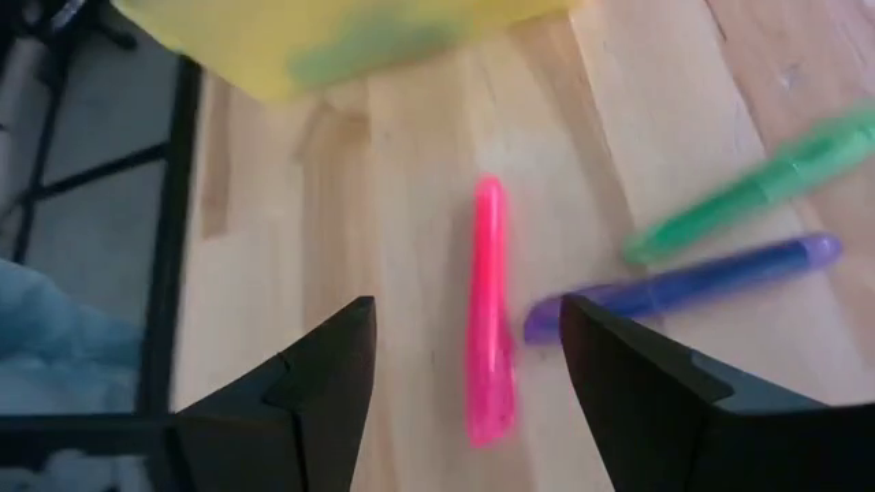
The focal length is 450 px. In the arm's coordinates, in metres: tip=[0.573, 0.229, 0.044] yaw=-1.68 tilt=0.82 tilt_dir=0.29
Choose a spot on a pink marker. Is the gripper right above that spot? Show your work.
Pink marker: pixel (488, 308)
Spot straight below the gripper: (516, 345)
Error right in the picture ≈ -0.006 m
Error up in the picture ≈ 0.012 m
Picture right, in the arm's axes = (cos(yaw), sin(yaw)) = (cos(-1.68), sin(-1.68)) = (-0.109, -0.994)
Picture up, in the arm's axes = (-sin(yaw), cos(yaw)) = (0.994, -0.109)
Move = error right × picture right + error up × picture up = -0.006 × (-0.109, -0.994) + 0.012 × (0.994, -0.109) = (0.013, 0.005) m
Target = tip + move = (0.573, 0.229) + (0.013, 0.005) = (0.586, 0.234) m
Length of the move = √(0.013² + 0.005²) = 0.014 m
Lined up (within 0.02 m)? 0.014 < 0.02, so yes
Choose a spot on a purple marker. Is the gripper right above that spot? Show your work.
Purple marker: pixel (684, 284)
Spot straight below the gripper: (516, 345)
Error right in the picture ≈ 0.052 m
Error up in the picture ≈ 0.015 m
Picture right, in the arm's axes = (cos(yaw), sin(yaw)) = (cos(-1.68), sin(-1.68)) = (-0.109, -0.994)
Picture up, in the arm's axes = (-sin(yaw), cos(yaw)) = (0.994, -0.109)
Move = error right × picture right + error up × picture up = 0.052 × (-0.109, -0.994) + 0.015 × (0.994, -0.109) = (0.009, -0.053) m
Target = tip + move = (0.573, 0.229) + (0.009, -0.053) = (0.582, 0.176) m
Length of the move = √(0.009² + (-0.053)²) = 0.054 m
Lined up (within 0.02 m)? 0.054 ≥ 0.02, so no
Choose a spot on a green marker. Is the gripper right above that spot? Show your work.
Green marker: pixel (752, 185)
Spot straight below the gripper: (516, 345)
Error right in the picture ≈ 0.076 m
Error up in the picture ≈ 0.044 m
Picture right, in the arm's axes = (cos(yaw), sin(yaw)) = (cos(-1.68), sin(-1.68)) = (-0.109, -0.994)
Picture up, in the arm's axes = (-sin(yaw), cos(yaw)) = (0.994, -0.109)
Move = error right × picture right + error up × picture up = 0.076 × (-0.109, -0.994) + 0.044 × (0.994, -0.109) = (0.035, -0.080) m
Target = tip + move = (0.573, 0.229) + (0.035, -0.080) = (0.608, 0.149) m
Length of the move = √(0.035² + (-0.080)²) = 0.087 m
Lined up (within 0.02 m)? 0.087 ≥ 0.02, so no
